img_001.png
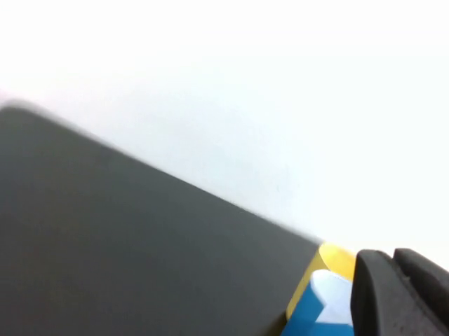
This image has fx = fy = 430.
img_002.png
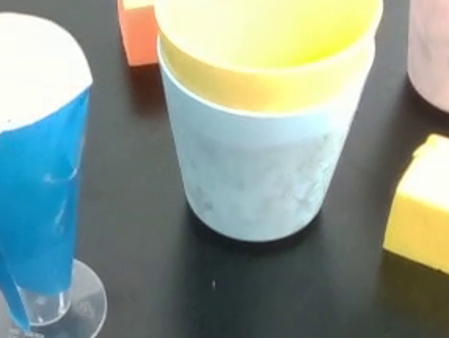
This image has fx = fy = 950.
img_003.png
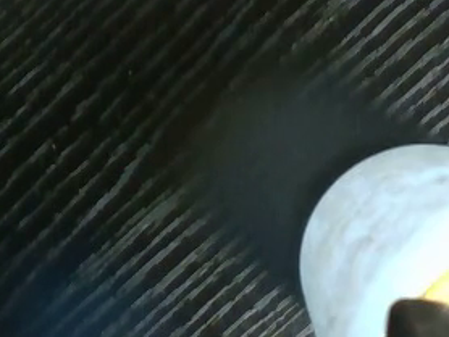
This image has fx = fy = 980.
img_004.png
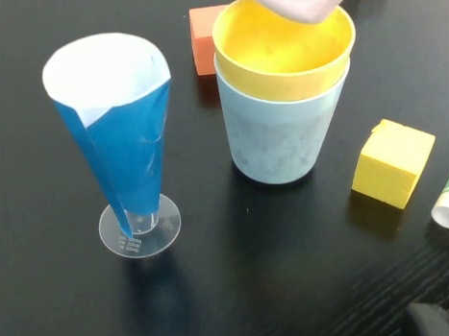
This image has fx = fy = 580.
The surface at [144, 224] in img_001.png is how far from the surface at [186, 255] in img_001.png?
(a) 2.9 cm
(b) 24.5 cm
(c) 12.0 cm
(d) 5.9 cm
(d) 5.9 cm
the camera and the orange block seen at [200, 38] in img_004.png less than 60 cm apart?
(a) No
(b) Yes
(b) Yes
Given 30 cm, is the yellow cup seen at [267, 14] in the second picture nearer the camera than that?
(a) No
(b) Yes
(a) No
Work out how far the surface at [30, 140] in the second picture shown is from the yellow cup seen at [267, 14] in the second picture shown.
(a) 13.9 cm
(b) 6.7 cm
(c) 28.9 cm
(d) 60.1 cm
(a) 13.9 cm
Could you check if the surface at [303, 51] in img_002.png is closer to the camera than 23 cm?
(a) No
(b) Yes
(a) No
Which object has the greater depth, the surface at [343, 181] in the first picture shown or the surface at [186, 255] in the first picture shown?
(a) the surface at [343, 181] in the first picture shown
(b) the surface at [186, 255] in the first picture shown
(a) the surface at [343, 181] in the first picture shown
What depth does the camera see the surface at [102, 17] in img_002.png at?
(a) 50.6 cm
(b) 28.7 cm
(a) 50.6 cm
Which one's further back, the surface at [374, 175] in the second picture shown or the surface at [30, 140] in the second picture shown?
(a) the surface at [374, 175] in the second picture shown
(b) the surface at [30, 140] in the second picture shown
(a) the surface at [374, 175] in the second picture shown
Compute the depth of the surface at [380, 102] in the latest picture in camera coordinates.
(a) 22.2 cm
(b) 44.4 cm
(b) 44.4 cm
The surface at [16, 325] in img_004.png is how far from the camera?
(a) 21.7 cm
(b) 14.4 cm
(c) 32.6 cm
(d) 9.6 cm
(c) 32.6 cm
